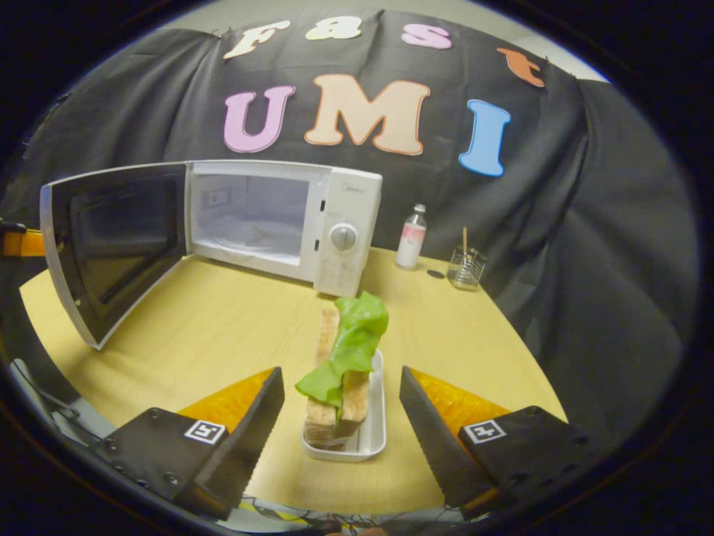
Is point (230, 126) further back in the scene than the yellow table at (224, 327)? Yes.
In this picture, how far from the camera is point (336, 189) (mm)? 354 millimetres.
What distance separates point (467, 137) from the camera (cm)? I'd estimate 57.5 centimetres.
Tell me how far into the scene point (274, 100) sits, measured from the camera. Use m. Approximately 0.563 metres.
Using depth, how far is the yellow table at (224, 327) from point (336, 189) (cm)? I'd say 29.7 centimetres.
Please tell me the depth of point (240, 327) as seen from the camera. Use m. 0.318 metres or so.
